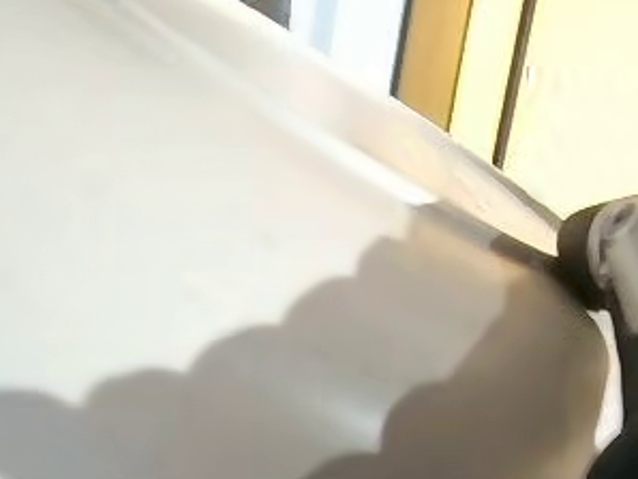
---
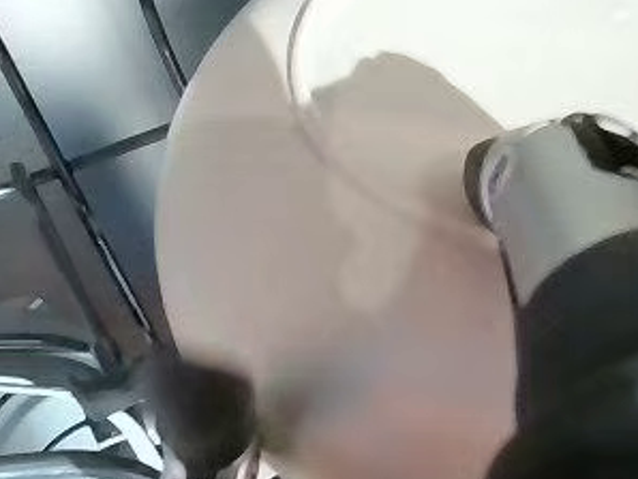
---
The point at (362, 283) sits five inches from the camera.
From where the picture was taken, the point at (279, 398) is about four inches away.
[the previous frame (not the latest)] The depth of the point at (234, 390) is three inches.
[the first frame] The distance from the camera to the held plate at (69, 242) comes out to three inches.
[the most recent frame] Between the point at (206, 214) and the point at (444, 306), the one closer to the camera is the point at (444, 306).
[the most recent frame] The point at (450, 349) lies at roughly four inches from the camera.
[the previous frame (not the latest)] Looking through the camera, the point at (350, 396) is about three inches away.
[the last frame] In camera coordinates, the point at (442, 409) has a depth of four inches.
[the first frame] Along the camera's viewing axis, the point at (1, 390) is three inches out.
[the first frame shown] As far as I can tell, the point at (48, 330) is three inches from the camera.
